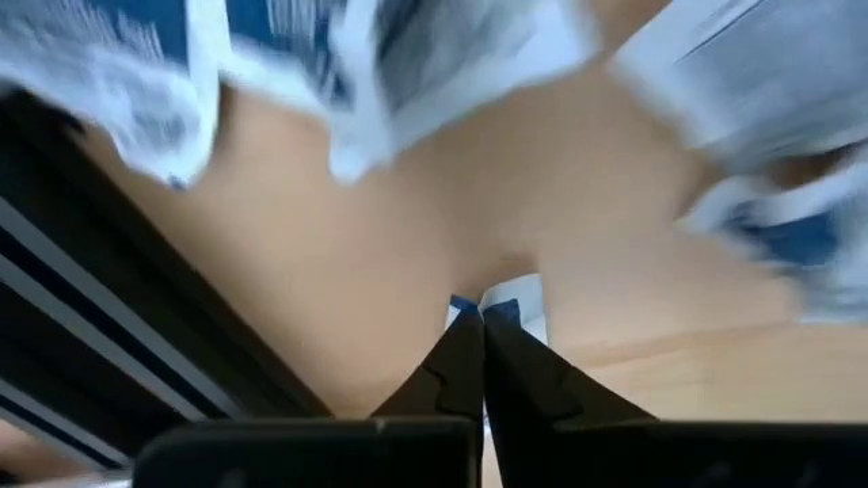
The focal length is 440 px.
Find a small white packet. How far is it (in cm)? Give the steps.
Position in the image: (110, 56)
Edge pixels: (34, 93), (219, 93)
Apparent span = 219 − 34 = 185 px
Physical span ≈ 3.1 cm
Depth = focal length × physical span ÷ apparent span = 440 × 3.1 ÷ 185 = 7.4 cm
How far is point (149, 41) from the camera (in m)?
0.075
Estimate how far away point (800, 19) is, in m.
0.063
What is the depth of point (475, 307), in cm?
11.6
